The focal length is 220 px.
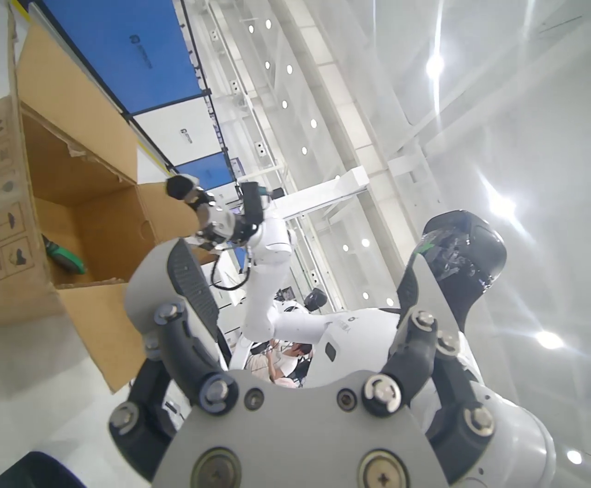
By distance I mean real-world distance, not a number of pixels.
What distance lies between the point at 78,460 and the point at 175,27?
9.595ft

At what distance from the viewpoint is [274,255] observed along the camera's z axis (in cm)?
50.7

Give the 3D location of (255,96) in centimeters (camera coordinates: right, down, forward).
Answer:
(-144.2, -457.6, 670.2)

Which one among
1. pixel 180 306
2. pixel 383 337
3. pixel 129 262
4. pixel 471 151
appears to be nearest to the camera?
pixel 180 306

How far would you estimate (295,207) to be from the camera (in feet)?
18.981

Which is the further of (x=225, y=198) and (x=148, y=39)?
(x=225, y=198)

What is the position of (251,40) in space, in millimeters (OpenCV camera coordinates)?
(-1537, -6185, 6392)

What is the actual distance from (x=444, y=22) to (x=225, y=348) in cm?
570.5

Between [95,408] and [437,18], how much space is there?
18.431 ft

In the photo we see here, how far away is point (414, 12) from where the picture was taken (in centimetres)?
351.1

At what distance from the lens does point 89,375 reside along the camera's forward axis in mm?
371

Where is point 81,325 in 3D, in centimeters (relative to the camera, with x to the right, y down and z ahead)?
(-22.0, 8.2, 20.6)

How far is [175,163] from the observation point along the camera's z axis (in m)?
3.851

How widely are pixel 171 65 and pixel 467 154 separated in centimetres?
472.3

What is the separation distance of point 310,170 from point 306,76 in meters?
2.441

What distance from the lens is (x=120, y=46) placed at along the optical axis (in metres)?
1.843

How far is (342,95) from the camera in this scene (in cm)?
521.9

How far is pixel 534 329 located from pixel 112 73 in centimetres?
741.5

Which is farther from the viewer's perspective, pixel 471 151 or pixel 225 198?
pixel 225 198

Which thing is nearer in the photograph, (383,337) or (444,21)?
(383,337)

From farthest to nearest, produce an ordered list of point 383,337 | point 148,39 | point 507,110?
point 507,110 > point 148,39 > point 383,337

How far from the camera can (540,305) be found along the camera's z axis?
3676 millimetres

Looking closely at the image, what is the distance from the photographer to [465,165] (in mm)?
3983
